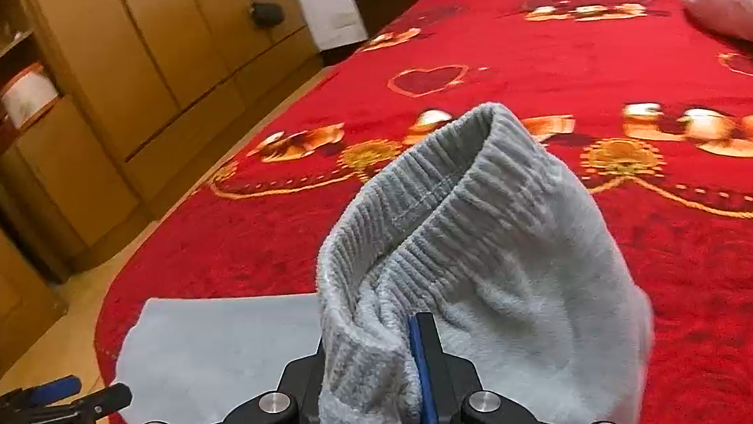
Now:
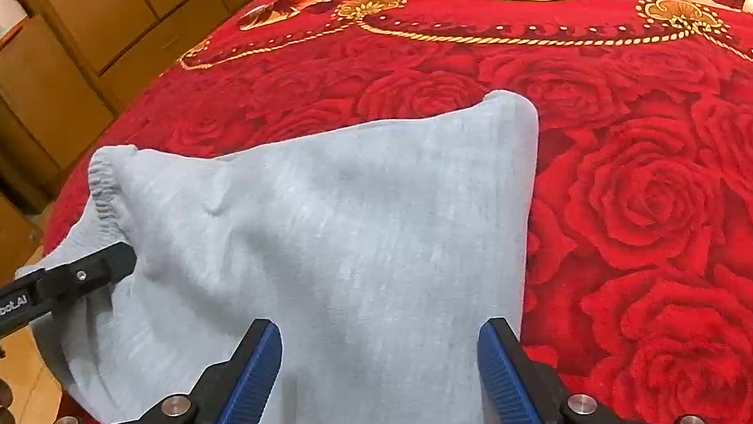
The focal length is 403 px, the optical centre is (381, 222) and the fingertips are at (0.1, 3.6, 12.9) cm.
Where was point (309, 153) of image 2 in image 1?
[319, 312]
